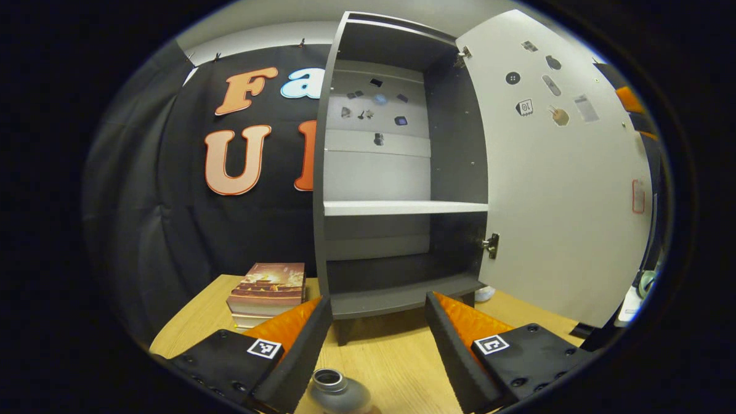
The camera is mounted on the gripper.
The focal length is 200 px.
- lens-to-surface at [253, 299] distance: 0.327 metres
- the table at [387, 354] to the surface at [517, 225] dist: 0.397 metres
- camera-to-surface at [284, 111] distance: 0.667 metres
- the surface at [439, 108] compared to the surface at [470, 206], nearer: the surface at [470, 206]
